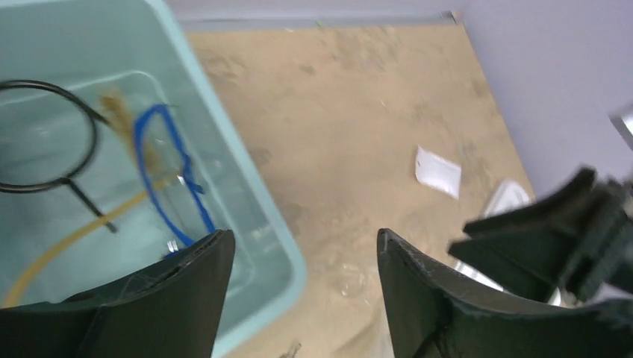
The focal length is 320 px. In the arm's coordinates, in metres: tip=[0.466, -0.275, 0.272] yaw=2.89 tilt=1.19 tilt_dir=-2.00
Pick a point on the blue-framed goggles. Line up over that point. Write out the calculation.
Blue-framed goggles: pixel (165, 174)
Going straight down, the gripper lands at: (225, 266)
Gap right in the picture ≈ -0.076 m
Gap up in the picture ≈ 0.092 m
Picture right, in the arm's axes = (cos(yaw), sin(yaw)) = (cos(2.89), sin(2.89)) = (-0.969, 0.249)
Picture up, in the arm's axes = (-sin(yaw), cos(yaw)) = (-0.249, -0.969)
Move = gap right × picture right + gap up × picture up = -0.076 × (-0.969, 0.249) + 0.092 × (-0.249, -0.969) = (0.051, -0.108) m
Target = tip + move = (0.466, -0.275) + (0.051, -0.108) = (0.517, -0.383) m
Distance to move = √(0.051² + (-0.108)²) = 0.119 m
Lined up already (within 0.02 m)? 0.119 ≥ 0.02, so no
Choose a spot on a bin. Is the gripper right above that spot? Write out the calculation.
Bin: pixel (240, 168)
Going straight down, the gripper lands at: (225, 266)
Gap right in the picture ≈ -0.015 m (as if seen from straight overhead; perspective puts the point's pixel right of the landing spot)
Gap up in the picture ≈ 0.067 m
Picture right, in the arm's axes = (cos(yaw), sin(yaw)) = (cos(2.89), sin(2.89)) = (-0.969, 0.249)
Picture up, in the arm's axes = (-sin(yaw), cos(yaw)) = (-0.249, -0.969)
Move = gap right × picture right + gap up × picture up = -0.015 × (-0.969, 0.249) + 0.067 × (-0.249, -0.969) = (-0.002, -0.069) m
Target = tip + move = (0.466, -0.275) + (-0.002, -0.069) = (0.464, -0.344) m
Distance to move = √((-0.002)² + (-0.069)²) = 0.069 m
Lined up (within 0.02 m)? 0.069 ≥ 0.02, so no
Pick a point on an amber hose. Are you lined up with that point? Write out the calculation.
Amber hose: pixel (71, 237)
Going straight down, the gripper lands at: (225, 266)
Gap right in the picture ≈ -0.152 m
Gap up in the picture ≈ 0.023 m
Picture right, in the arm's axes = (cos(yaw), sin(yaw)) = (cos(2.89), sin(2.89)) = (-0.969, 0.249)
Picture up, in the arm's axes = (-sin(yaw), cos(yaw)) = (-0.249, -0.969)
Move = gap right × picture right + gap up × picture up = -0.152 × (-0.969, 0.249) + 0.023 × (-0.249, -0.969) = (0.142, -0.060) m
Target = tip + move = (0.466, -0.275) + (0.142, -0.060) = (0.608, -0.335) m
Distance to move = √(0.142² + (-0.060)²) = 0.154 m
Lined up (within 0.02 m)? 0.154 ≥ 0.02, so no
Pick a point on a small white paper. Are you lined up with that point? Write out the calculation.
Small white paper: pixel (438, 171)
Going straight down, the gripper lands at: (225, 266)
Gap right in the picture ≈ 0.330 m
Gap up in the picture ≈ 0.164 m
Picture right, in the arm's axes = (cos(yaw), sin(yaw)) = (cos(2.89), sin(2.89)) = (-0.969, 0.249)
Picture up, in the arm's axes = (-sin(yaw), cos(yaw)) = (-0.249, -0.969)
Move = gap right × picture right + gap up × picture up = 0.330 × (-0.969, 0.249) + 0.164 × (-0.249, -0.969) = (-0.361, -0.077) m
Target = tip + move = (0.466, -0.275) + (-0.361, -0.077) = (0.105, -0.352) m
Distance to move = √((-0.361)² + (-0.077)²) = 0.369 m
Lined up (within 0.02 m)? 0.369 ≥ 0.02, so no
